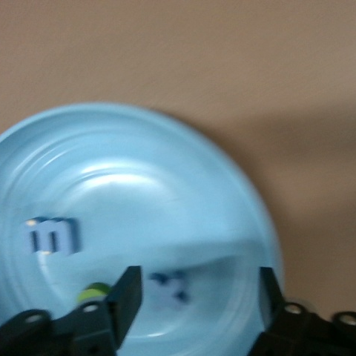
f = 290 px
Prompt: Is the blue plate at (222, 178) left or right of the robot hand?
Response: Right.

